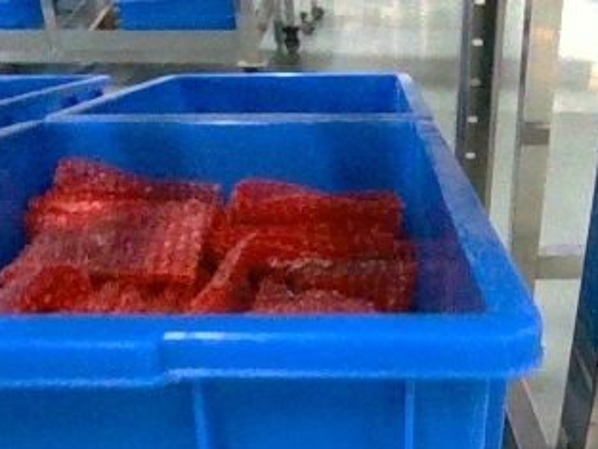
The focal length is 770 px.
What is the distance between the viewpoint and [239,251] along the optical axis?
53.1 cm

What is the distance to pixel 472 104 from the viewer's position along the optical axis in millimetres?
969

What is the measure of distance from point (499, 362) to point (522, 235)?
0.796 meters

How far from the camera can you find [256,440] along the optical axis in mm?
243

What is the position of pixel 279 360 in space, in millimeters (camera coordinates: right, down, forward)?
(-6, 40, 225)

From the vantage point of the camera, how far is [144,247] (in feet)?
1.835

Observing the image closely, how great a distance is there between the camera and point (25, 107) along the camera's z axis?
35.49 inches

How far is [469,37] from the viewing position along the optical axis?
94.7 centimetres

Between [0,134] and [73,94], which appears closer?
[0,134]

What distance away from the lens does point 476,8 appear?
928mm

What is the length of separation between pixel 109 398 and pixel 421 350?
96 millimetres

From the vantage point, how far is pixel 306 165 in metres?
0.692

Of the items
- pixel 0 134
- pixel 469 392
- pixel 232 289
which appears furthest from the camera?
pixel 0 134

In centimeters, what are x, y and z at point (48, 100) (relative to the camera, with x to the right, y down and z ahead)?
(-29.0, -14.2, 96.8)

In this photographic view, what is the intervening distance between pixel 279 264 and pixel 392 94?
612 mm

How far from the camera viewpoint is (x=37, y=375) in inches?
8.95

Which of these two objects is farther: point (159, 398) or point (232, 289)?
point (232, 289)

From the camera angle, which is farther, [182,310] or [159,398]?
[182,310]

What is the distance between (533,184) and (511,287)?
29.17 inches

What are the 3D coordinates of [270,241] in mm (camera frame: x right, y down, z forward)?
(-20, 14, 576)

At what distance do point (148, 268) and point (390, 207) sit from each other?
188 millimetres

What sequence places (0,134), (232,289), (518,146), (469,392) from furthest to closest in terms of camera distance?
(518,146) → (0,134) → (232,289) → (469,392)

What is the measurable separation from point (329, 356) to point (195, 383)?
0.042 meters
